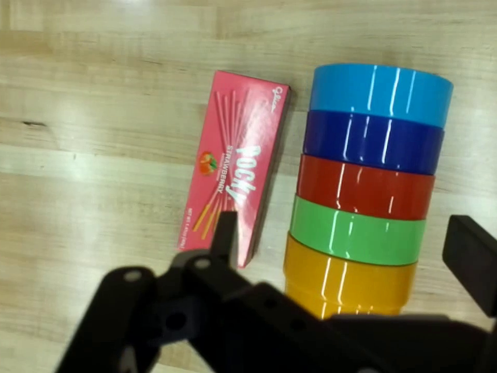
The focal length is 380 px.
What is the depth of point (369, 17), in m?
0.296
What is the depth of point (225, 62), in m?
0.321
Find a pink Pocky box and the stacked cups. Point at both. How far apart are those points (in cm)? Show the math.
Pink Pocky box: at (240, 160), depth ≈ 29.6 cm
Stacked cups: at (365, 190), depth ≈ 20.2 cm
Gap in the image plane ≈ 7.8 cm
Depth gap = 29.6 - 20.2 = 9.4 cm
Straight-line distance = √(gap in the image plane² + depth gap²) = √(7.8² + 9.4²) = 12.2 cm
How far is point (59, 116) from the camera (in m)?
0.354
